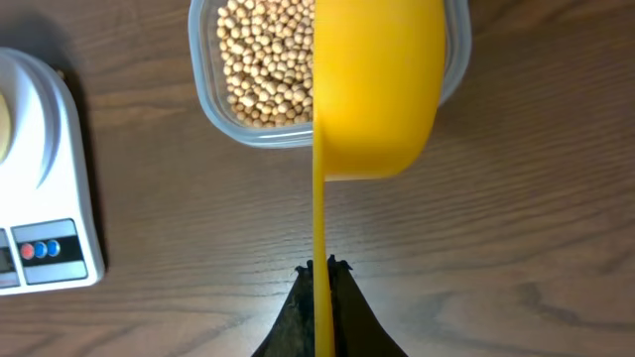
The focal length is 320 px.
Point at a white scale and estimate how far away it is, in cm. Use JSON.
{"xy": [52, 261], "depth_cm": 28.4}
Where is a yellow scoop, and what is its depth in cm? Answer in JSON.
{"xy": [380, 36], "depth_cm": 9.2}
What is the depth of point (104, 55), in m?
0.292
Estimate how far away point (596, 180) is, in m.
0.222
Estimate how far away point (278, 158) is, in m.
0.264
